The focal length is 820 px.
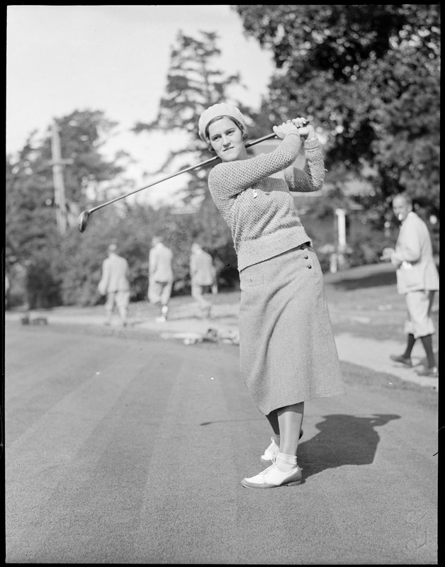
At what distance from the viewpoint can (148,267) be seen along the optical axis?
82.4 feet

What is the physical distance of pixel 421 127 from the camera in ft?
65.9

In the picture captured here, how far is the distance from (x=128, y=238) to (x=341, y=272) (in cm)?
1145

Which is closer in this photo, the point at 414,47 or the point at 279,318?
the point at 279,318

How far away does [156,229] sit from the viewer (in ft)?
84.2

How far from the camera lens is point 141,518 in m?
3.57

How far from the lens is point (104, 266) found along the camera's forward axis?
17.3m

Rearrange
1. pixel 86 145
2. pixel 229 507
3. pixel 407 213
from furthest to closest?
pixel 86 145
pixel 407 213
pixel 229 507

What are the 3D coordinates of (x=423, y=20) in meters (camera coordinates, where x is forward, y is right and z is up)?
(22.52, 5.54, 7.24)

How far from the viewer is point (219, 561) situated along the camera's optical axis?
3.03 m

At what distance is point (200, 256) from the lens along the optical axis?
51.5 feet

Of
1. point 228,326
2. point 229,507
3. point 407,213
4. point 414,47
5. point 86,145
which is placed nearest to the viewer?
point 229,507

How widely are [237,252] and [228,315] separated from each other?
1349 centimetres

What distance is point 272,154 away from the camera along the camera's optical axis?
4.07 metres

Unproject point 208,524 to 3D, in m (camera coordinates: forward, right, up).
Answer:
(3.47, -0.06, -1.02)

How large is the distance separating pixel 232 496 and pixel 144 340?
9017mm

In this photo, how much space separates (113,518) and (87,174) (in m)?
49.2

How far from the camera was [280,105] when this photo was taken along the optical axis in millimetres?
24125

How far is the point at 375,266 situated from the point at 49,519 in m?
34.4

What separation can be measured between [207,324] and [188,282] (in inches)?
399

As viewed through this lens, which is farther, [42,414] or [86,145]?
[86,145]

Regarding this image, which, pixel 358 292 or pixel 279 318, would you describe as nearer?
pixel 279 318

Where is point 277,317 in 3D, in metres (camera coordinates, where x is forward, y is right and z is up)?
(4.19, 0.28, -0.18)
